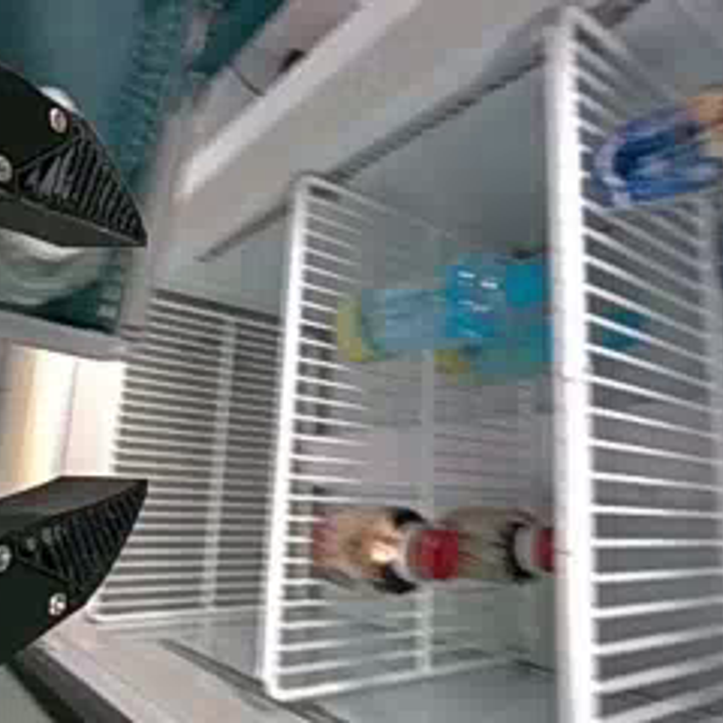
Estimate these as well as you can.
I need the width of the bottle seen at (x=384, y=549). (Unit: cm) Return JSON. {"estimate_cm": 6.0}
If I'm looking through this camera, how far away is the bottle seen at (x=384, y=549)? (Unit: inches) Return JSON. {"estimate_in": 18.3}
